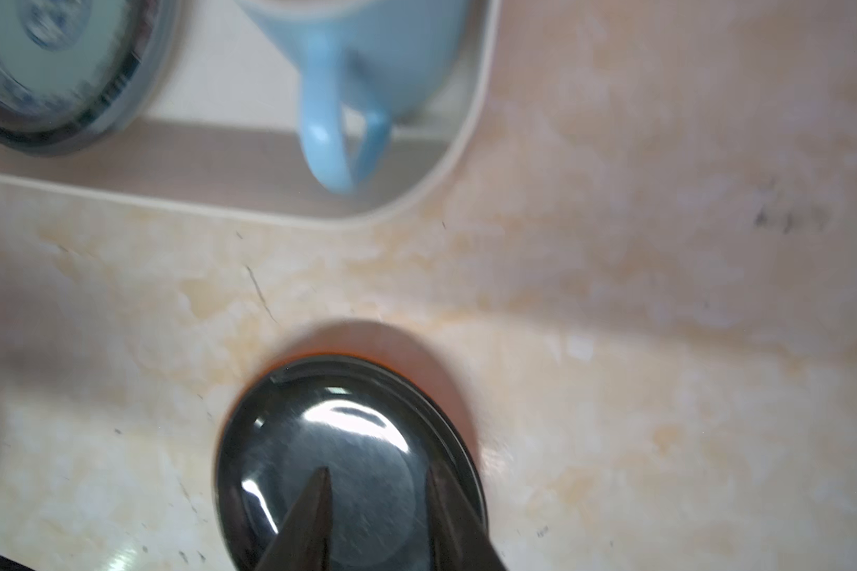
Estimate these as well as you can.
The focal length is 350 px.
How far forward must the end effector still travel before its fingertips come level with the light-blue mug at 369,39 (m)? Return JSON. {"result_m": 0.056}
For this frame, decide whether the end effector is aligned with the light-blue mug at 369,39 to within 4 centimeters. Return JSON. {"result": false}
